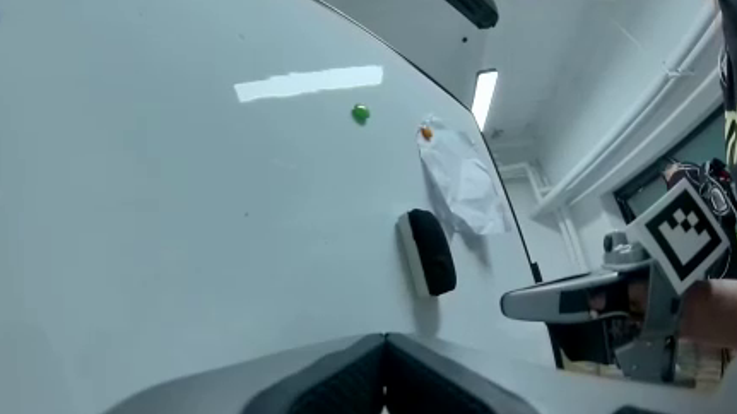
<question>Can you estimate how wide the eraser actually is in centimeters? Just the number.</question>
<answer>5.8</answer>
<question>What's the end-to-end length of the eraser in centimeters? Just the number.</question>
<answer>11.0</answer>
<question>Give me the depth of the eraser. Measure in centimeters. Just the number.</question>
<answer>30.3</answer>
